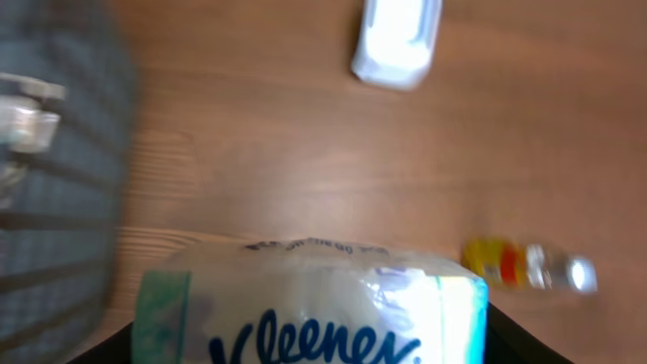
(1) What's the biggest dimension of the bottle in meters?
Solution: 0.161 metres
(2) will need to grip the bottle, how wide is it
Report lengths in meters.
Solution: 0.046 metres
(3) what is distance of the bottle to the camera
Report lengths in meters.
Solution: 0.370 metres
